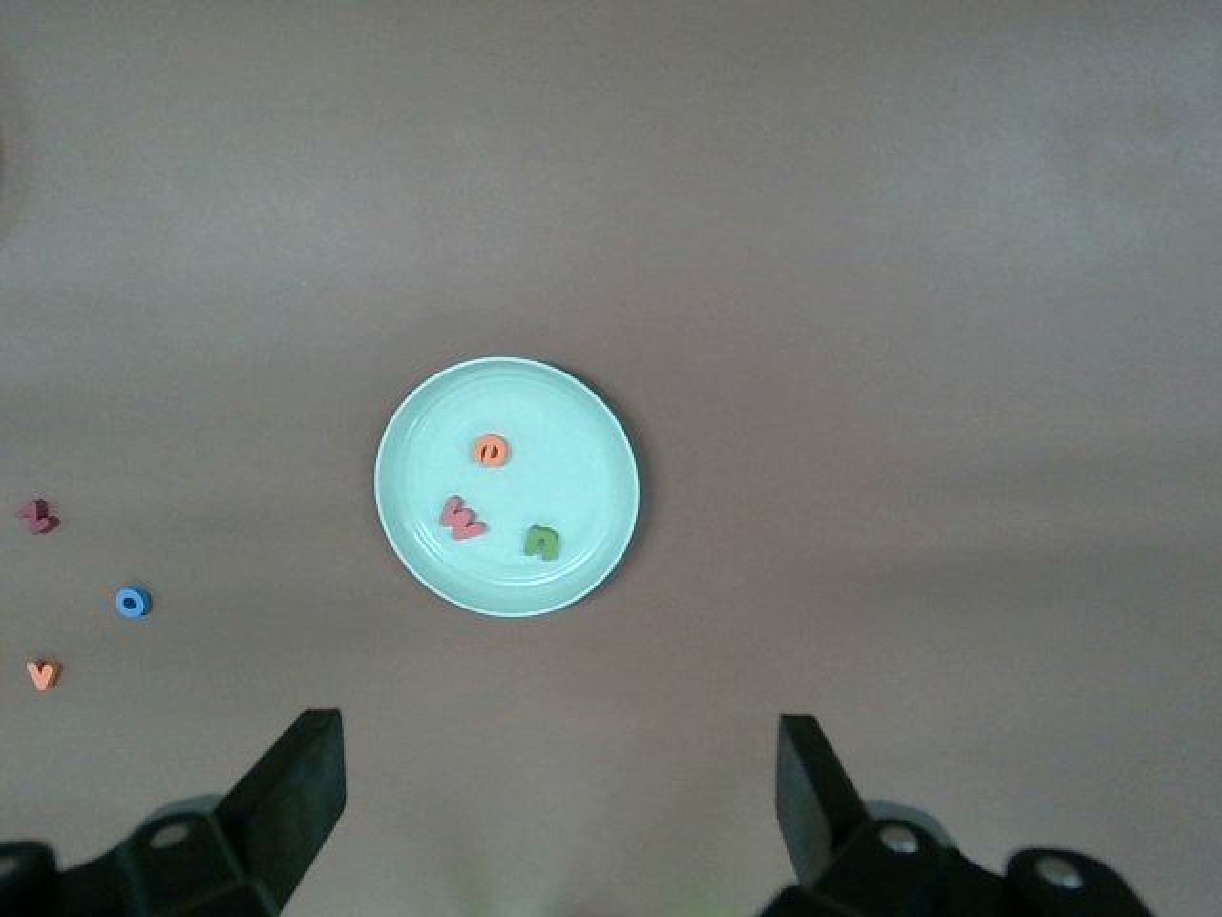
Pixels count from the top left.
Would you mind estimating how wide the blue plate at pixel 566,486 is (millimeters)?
197
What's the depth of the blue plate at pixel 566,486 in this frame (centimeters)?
56.2
